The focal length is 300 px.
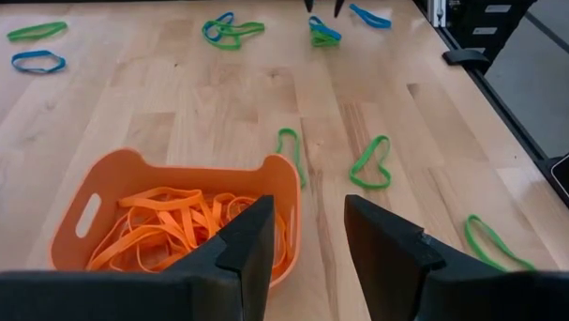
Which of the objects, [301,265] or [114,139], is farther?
[114,139]

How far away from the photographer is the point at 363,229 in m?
0.09

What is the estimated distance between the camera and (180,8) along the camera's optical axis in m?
0.49

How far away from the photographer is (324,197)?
0.907 ft

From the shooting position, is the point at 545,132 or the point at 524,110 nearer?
the point at 545,132

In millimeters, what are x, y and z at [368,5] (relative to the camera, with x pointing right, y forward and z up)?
(143, 513, 263)

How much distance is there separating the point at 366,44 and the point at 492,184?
0.25 m

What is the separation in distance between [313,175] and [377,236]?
21.3cm

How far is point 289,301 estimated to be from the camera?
0.22 meters

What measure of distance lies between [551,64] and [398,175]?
7.243 feet

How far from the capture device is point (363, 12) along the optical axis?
0.48 metres

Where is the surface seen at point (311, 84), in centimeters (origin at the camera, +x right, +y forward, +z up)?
(3.4, 37.9, 9.5)

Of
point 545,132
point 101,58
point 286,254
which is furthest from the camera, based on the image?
point 545,132

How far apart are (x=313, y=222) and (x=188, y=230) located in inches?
4.08

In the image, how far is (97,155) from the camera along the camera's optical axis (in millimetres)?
301

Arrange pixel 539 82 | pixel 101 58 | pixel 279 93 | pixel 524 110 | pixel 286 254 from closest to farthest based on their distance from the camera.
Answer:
1. pixel 286 254
2. pixel 279 93
3. pixel 101 58
4. pixel 524 110
5. pixel 539 82

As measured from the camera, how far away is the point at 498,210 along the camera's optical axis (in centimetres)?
27.1

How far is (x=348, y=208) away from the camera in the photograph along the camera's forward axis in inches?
4.08

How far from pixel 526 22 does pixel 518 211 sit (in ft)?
8.49

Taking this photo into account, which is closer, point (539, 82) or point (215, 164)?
point (215, 164)

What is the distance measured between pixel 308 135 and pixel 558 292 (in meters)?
0.29

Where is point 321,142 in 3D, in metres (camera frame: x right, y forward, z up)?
(0.039, 0.318, 0.019)

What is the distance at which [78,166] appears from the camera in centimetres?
29.3
